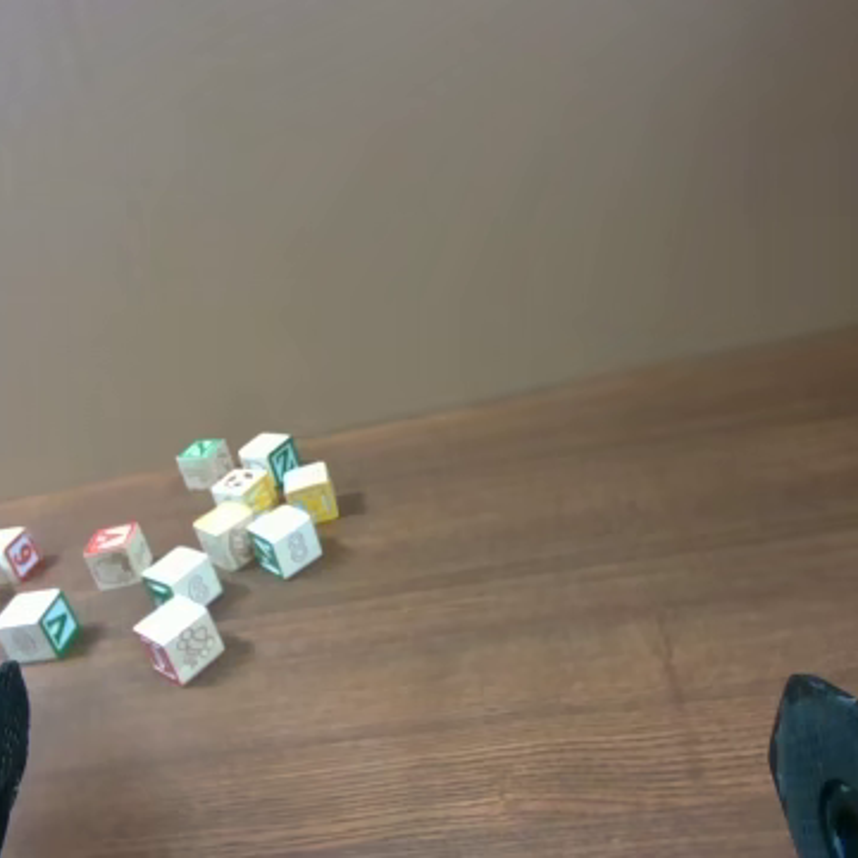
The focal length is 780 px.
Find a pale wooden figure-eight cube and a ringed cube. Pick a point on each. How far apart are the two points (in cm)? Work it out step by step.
Pale wooden figure-eight cube: at (177, 630), depth ~ 39.6 cm
Ringed cube: at (34, 623), depth ~ 43.7 cm
Difference in the image plane ~ 9.4 cm
Depth difference = 43.7 - 39.6 = 4.1 cm
Total distance = sqrt(difference in the image plane**2 + depth difference**2) = sqrt(9.4**2 + 4.1**2) = 10.3 cm
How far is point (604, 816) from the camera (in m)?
0.279
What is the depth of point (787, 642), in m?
0.330
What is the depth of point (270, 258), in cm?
58.9
